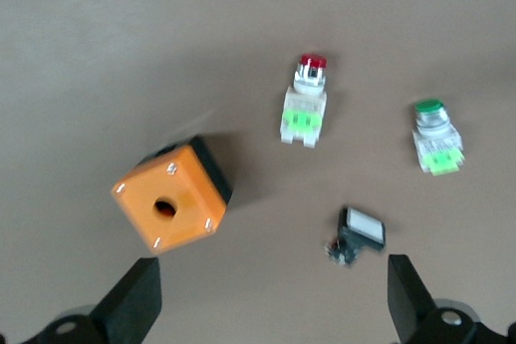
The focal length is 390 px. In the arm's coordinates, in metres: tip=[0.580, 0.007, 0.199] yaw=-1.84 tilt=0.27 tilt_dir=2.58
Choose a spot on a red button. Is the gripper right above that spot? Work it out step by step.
Red button: pixel (305, 100)
Going straight down, the gripper lands at: (306, 112)
Gap right in the picture ≈ 0.000 m
Gap up in the picture ≈ 0.012 m
Picture right, in the arm's axes = (cos(yaw), sin(yaw)) = (cos(-1.84), sin(-1.84)) = (-0.266, -0.964)
Picture up, in the arm's axes = (-sin(yaw), cos(yaw)) = (0.964, -0.266)
Move = gap right × picture right + gap up × picture up = 0.000 × (-0.266, -0.964) + 0.012 × (0.964, -0.266) = (0.012, -0.003) m
Goal = tip + move = (0.580, 0.007) + (0.012, -0.003) = (0.592, 0.004) m
Distance to move = √(0.012² + (-0.003)²) = 0.012 m
Lined up (within 0.02 m)? 0.012 < 0.02, so yes
